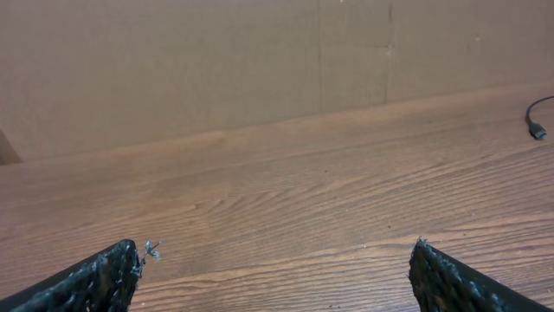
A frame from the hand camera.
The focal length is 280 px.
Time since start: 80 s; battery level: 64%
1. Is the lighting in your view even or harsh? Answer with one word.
Even
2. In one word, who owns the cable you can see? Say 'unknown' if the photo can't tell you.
Unknown
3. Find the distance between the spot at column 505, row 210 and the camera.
Roughly 31.9 centimeters from the viewpoint.
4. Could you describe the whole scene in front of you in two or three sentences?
I see a mostly bare brown wood-grain surface with a plain tan panel standing along its far side. The end of a dark cable with a connector comes in at the right edge. Two dark gripper fingers reach in from the bottom corners.
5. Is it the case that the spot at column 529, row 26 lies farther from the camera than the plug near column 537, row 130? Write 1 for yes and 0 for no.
1
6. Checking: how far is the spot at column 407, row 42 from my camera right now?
Looks like 57.9 centimeters.
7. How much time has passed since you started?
80 seconds have passed since I started.
